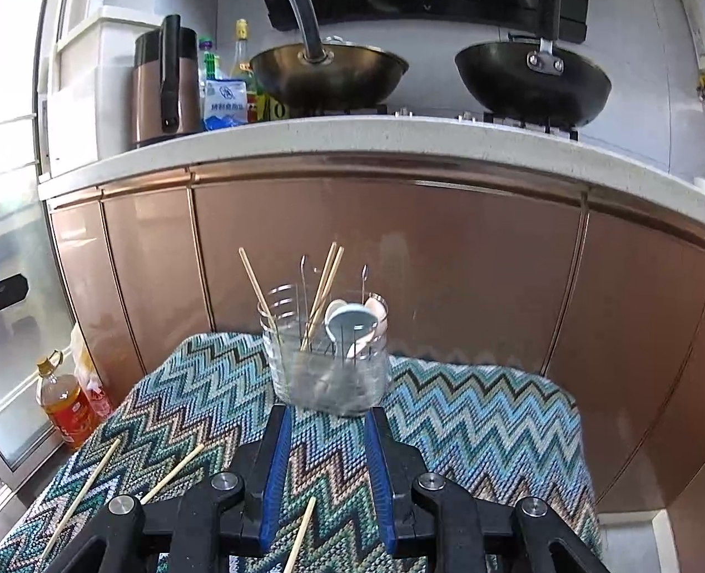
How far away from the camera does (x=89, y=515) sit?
21.8cm

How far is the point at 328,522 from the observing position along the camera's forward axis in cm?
25.8

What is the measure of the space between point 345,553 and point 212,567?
0.259 m

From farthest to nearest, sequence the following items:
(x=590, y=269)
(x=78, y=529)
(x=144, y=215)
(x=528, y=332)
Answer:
(x=144, y=215), (x=528, y=332), (x=590, y=269), (x=78, y=529)

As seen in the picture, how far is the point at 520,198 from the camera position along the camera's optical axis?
38.4cm

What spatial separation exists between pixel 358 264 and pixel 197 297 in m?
0.308

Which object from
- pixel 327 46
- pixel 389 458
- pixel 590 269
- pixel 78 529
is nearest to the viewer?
pixel 389 458

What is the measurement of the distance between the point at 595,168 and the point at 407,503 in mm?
442

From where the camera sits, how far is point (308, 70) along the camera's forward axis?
544mm

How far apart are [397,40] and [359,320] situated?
2.952 feet

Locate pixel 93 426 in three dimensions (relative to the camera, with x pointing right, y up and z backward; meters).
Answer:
(-0.803, -0.411, -0.772)

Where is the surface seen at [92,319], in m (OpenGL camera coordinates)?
(-0.683, -0.067, -0.714)

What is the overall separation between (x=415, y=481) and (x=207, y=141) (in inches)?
20.20

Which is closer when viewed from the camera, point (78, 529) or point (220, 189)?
point (78, 529)

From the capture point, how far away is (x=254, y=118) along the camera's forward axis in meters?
0.773

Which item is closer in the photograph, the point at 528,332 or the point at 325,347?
the point at 325,347

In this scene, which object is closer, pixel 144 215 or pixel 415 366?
pixel 415 366

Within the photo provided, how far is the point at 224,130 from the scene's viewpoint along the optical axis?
1.430 feet

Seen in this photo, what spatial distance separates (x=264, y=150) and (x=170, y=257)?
274 mm

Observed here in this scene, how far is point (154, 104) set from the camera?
49.8cm

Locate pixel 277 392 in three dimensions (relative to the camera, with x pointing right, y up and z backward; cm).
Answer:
(-9.5, -13.4, -41.4)

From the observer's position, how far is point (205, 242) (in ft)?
1.728

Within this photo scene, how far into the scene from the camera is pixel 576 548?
4.4cm
